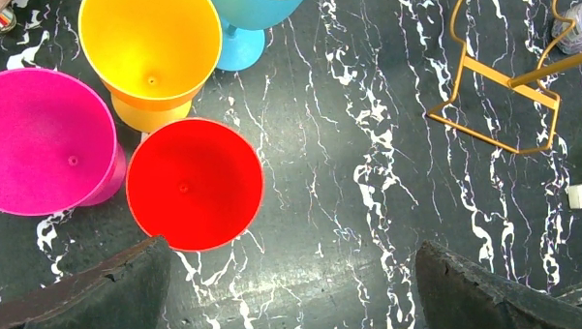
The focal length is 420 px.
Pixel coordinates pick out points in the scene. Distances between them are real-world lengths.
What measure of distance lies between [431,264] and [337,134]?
0.350 m

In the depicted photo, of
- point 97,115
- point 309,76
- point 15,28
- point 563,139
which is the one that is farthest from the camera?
point 563,139

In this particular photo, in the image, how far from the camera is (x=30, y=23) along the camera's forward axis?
39.1 centimetres

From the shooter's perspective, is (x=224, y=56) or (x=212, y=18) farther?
(x=224, y=56)

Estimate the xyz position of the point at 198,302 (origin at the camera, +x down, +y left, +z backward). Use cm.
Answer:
(13.8, 9.2, -41.0)

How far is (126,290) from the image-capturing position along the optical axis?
4.25 inches

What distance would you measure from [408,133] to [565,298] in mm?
326

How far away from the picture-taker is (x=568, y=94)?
582mm

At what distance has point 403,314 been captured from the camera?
0.475 m

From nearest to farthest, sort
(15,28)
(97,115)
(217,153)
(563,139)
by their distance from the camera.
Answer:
(97,115)
(217,153)
(15,28)
(563,139)

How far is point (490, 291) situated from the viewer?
9.1cm

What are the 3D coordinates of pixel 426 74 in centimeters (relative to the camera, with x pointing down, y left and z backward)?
(-10.8, -16.5, -51.4)

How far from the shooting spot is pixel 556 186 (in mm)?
562

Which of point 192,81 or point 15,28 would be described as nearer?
point 192,81

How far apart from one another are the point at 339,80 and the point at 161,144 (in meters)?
0.260

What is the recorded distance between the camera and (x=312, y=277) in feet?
1.468

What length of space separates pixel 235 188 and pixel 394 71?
0.936 ft

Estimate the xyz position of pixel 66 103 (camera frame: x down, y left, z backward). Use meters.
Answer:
(-0.039, 0.145, -0.274)

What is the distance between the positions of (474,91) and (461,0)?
11.5 cm

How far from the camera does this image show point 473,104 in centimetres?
53.1

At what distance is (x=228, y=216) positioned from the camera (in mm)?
290

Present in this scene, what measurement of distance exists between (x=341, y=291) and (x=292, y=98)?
0.719ft

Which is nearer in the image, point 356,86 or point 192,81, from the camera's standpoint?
point 192,81
